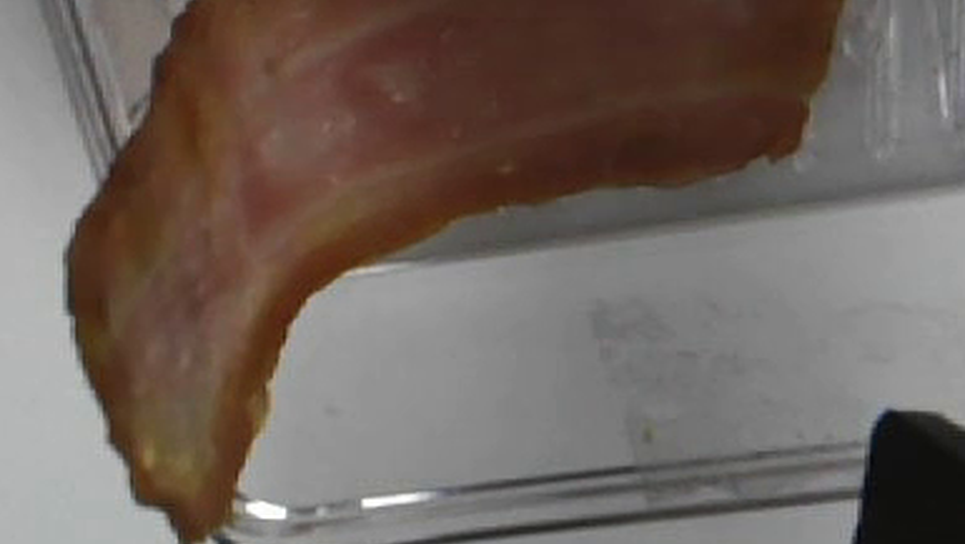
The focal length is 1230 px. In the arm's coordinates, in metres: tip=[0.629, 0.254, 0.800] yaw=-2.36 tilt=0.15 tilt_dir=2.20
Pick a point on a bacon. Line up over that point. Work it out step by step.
Bacon: at (472, 116)
Where the gripper would land: (396, 212)
Gap right in the picture ≈ 0.010 m
Gap up in the picture ≈ 0.013 m
Picture right, in the arm's axes = (cos(yaw), sin(yaw)) = (cos(-2.36), sin(-2.36)) = (-0.710, -0.704)
Picture up, in the arm's axes = (-sin(yaw), cos(yaw)) = (0.704, -0.710)
Move = gap right × picture right + gap up × picture up = 0.010 × (-0.710, -0.704) + 0.013 × (0.704, -0.710) = (0.002, -0.016) m
Goal = tip + move = (0.629, 0.254) + (0.002, -0.016) = (0.631, 0.238) m
Distance to move = √(0.002² + (-0.016)²) = 0.016 m
Lined up before moving (within 0.02 m)? 0.016 < 0.02, so yes
